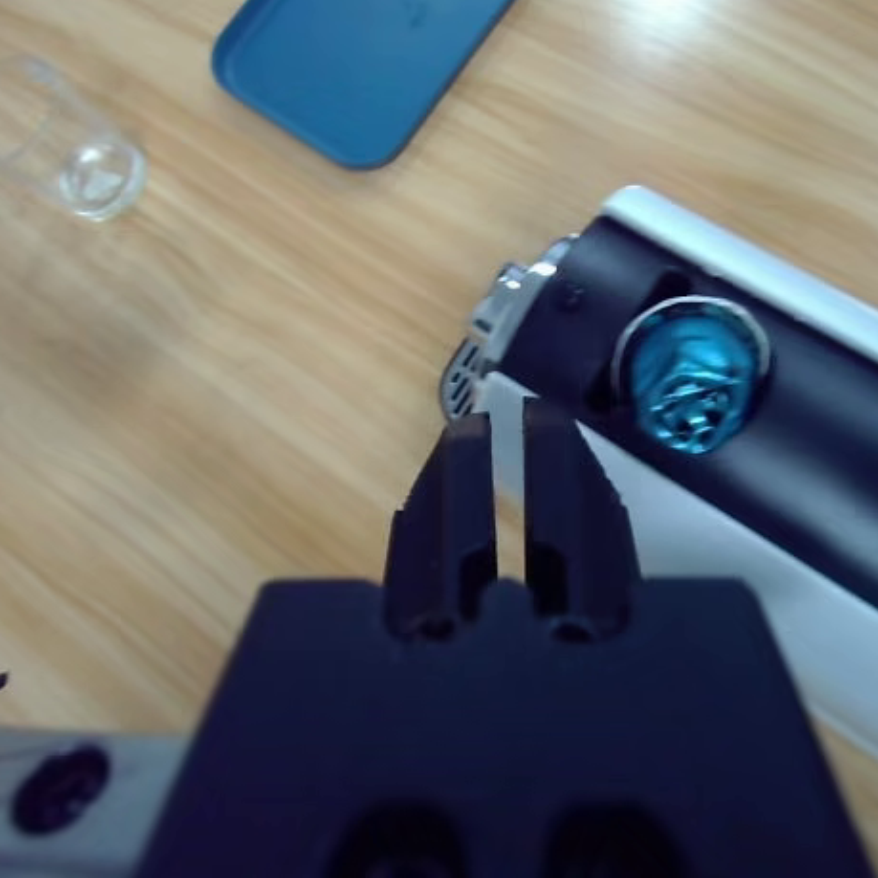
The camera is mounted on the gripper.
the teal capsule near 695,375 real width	35mm
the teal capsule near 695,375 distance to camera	128mm
